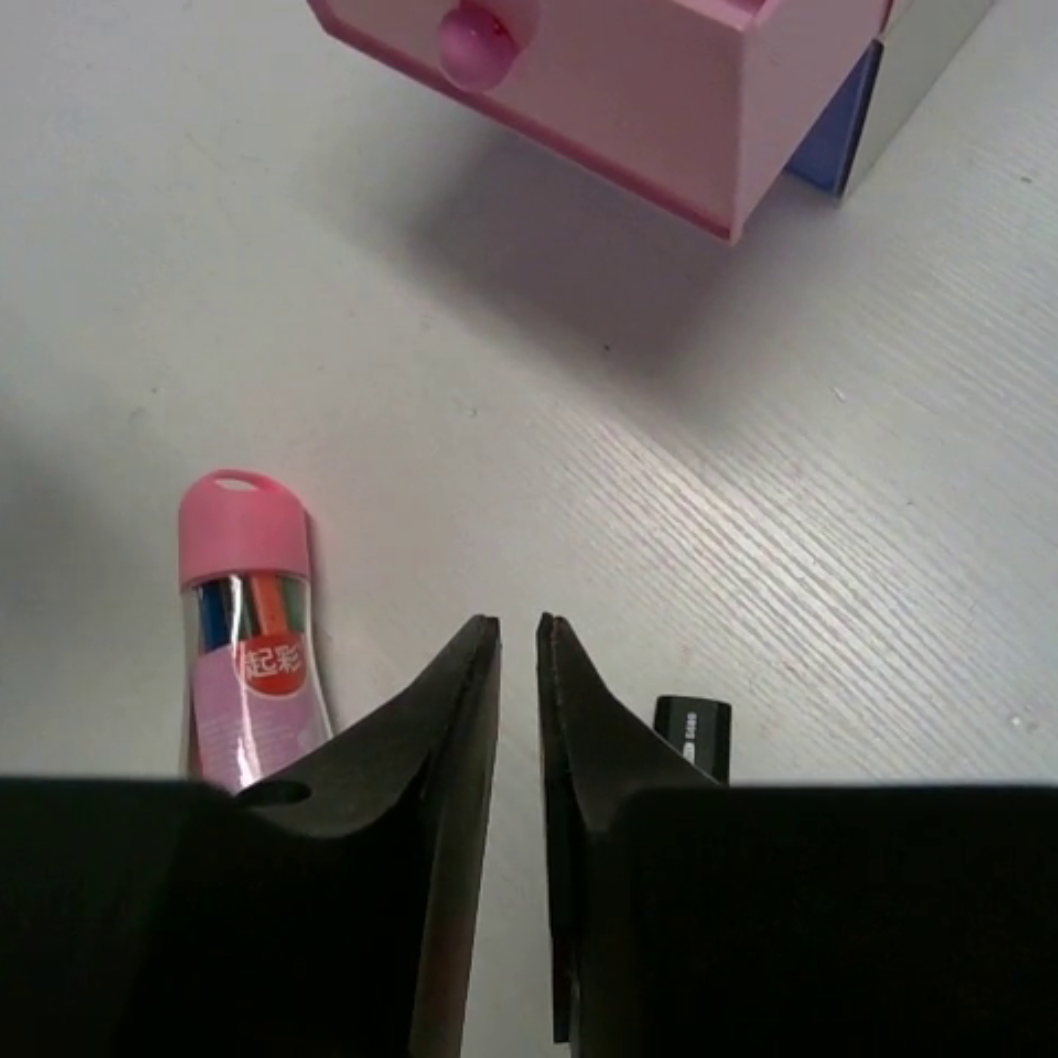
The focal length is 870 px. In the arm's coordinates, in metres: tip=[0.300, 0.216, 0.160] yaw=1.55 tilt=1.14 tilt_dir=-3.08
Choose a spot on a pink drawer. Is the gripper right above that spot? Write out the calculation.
Pink drawer: pixel (688, 100)
Going straight down, the gripper lands at: (607, 698)
Error right in the image ~ 0.033 m
Error up in the image ~ 0.116 m
Image right, in the arm's axes = (cos(yaw), sin(yaw)) = (cos(1.55), sin(1.55)) = (0.021, 1.000)
Image up, in the arm's axes = (-sin(yaw), cos(yaw)) = (-1.000, 0.021)
Move = error right * image right + error up * image up = 0.033 * (0.021, 1.000) + 0.116 * (-1.000, 0.021) = (-0.115, 0.035) m
New position = tip + move = (0.300, 0.216) + (-0.115, 0.035) = (0.185, 0.251) m
Length of the move = sqrt((-0.115)**2 + 0.035**2) = 0.120 m
Lined up (within 0.02 m)? 0.120 >= 0.02, so no
